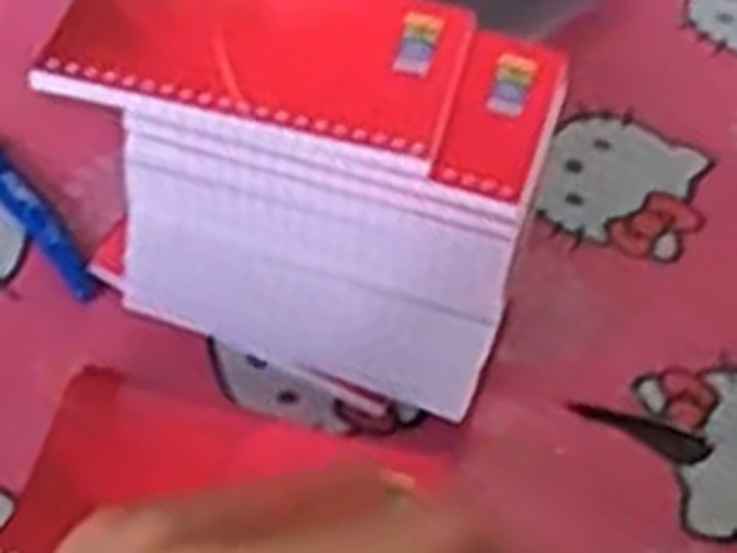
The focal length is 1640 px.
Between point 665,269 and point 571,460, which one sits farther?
point 665,269

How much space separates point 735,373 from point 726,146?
5.10 inches

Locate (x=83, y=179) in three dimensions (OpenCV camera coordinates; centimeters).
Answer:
(-11.5, -3.9, 66.4)

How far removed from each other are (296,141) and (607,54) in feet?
0.883

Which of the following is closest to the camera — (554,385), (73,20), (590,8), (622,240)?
(73,20)

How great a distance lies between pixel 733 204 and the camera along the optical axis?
2.290 feet

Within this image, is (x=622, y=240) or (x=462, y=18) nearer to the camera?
(x=462, y=18)

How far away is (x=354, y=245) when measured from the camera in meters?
0.543

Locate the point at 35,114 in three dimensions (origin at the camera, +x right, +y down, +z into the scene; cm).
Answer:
(-14.1, -6.8, 69.1)

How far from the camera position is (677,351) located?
0.640 meters

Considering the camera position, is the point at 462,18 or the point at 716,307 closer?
the point at 462,18

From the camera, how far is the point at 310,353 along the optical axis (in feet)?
1.903

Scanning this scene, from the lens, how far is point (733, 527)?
584mm

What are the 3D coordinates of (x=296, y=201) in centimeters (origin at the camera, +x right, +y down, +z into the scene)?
(-2.4, -2.4, 53.6)

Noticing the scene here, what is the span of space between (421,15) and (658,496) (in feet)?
0.624

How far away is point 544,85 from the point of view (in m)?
0.561

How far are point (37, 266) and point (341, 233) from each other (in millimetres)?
147

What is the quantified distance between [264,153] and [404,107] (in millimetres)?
50

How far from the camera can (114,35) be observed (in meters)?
0.543

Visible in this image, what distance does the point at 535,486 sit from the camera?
58.3 cm

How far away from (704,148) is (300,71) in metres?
0.243

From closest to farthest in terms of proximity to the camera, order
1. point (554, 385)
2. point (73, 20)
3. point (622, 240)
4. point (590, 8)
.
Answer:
point (73, 20), point (554, 385), point (622, 240), point (590, 8)

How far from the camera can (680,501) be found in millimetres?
589
